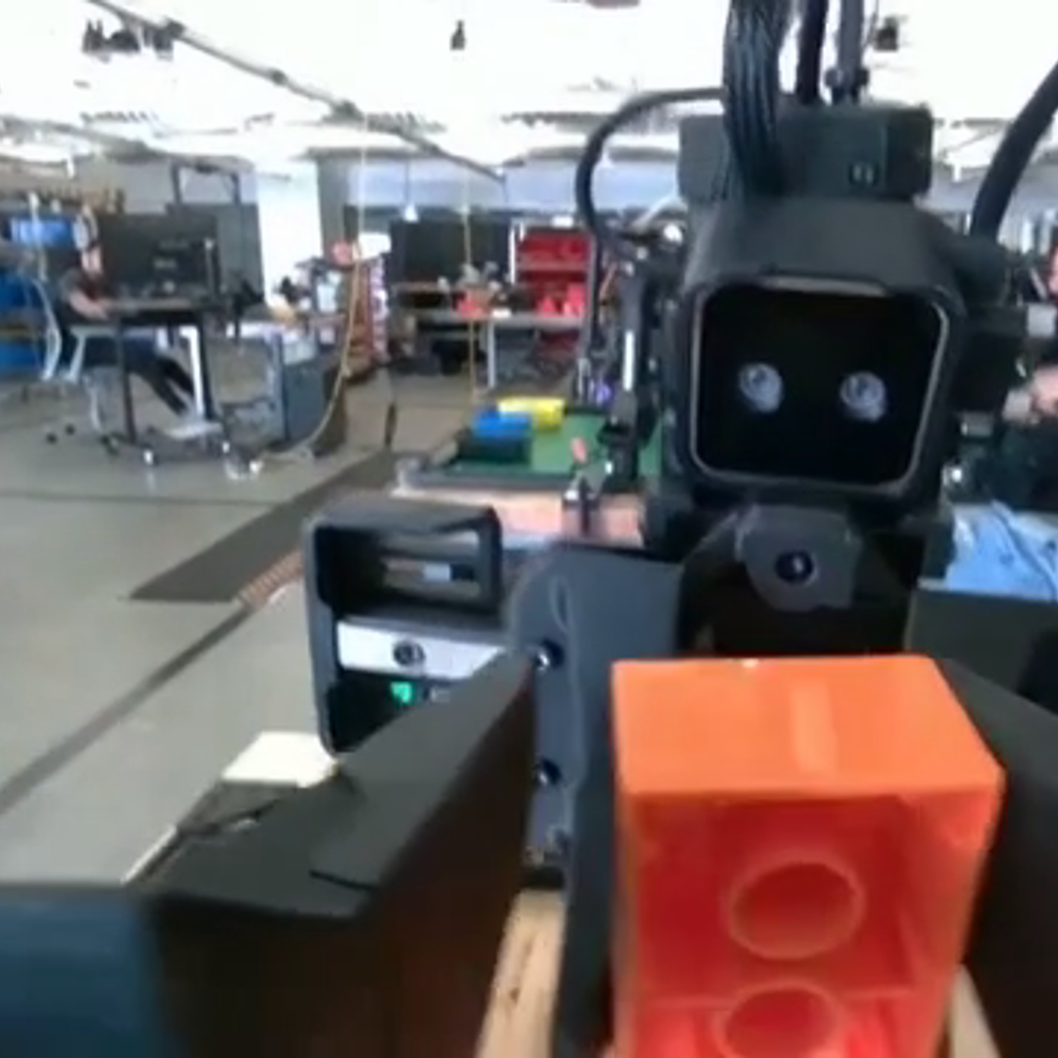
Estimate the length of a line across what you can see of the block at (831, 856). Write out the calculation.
Real size ≈ 3.1 cm
Edges: (618, 856), (985, 856)
Size in the image = 985 - 618 = 367 px
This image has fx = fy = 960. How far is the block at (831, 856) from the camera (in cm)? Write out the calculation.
Distance from the camera = focal length × real size / size in the image = 960 × 3.1 / 367 = 8.1 cm
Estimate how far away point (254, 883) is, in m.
0.058
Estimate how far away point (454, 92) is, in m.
4.965
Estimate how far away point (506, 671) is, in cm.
9.8
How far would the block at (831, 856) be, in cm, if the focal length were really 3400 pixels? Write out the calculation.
Distance from the camera = focal length × real size / size in the image = 3400 × 3.1 / 367 = 28.7 cm
